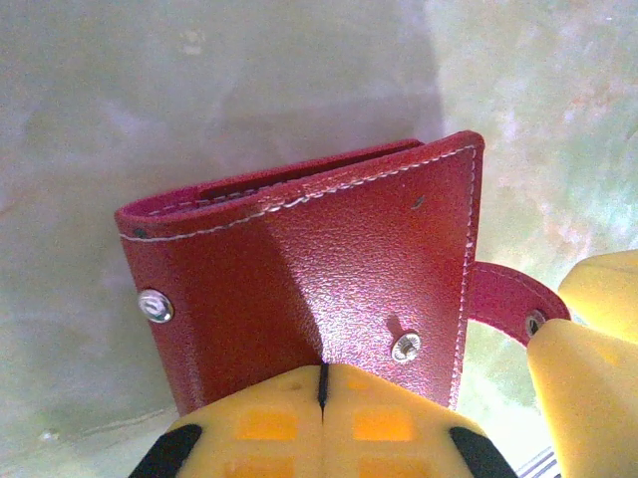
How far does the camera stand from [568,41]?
0.382 ft

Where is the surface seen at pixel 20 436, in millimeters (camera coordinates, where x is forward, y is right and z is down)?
(72, -56, 37)

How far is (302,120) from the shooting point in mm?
80

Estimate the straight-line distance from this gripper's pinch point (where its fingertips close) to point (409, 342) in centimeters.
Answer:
2.3

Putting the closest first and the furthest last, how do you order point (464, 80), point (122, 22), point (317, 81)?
point (122, 22), point (317, 81), point (464, 80)

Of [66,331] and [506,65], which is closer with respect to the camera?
[66,331]

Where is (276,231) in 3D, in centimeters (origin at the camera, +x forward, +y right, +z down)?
(7.0, -0.8, -0.1)

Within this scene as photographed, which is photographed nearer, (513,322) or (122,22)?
(122,22)

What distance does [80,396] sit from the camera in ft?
0.249

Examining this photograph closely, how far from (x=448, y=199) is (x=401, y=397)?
0.147 feet

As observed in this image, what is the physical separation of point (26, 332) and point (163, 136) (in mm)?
41

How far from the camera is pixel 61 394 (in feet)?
0.242

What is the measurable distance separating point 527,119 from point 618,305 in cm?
5.9

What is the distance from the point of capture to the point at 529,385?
0.207m

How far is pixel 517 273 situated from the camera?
4.17 inches

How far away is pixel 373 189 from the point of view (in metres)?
0.078

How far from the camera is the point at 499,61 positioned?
10.4 centimetres

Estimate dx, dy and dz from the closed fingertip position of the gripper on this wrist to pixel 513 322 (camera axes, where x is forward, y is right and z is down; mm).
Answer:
(12, 52, -7)

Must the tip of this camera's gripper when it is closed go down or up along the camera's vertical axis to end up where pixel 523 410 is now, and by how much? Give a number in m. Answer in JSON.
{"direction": "down", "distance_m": 0.065}

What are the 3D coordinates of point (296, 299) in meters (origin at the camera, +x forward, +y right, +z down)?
(0.077, -0.004, 0.012)

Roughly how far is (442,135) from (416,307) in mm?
45

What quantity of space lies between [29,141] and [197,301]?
0.114 feet

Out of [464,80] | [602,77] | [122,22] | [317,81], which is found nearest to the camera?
[122,22]

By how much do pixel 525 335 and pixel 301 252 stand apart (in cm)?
7.0

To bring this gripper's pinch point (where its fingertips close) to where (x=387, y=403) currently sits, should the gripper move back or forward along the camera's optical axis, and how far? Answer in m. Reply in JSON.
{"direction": "back", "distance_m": 0.024}

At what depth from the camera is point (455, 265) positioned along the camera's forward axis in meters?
0.100

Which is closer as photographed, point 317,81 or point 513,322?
point 317,81
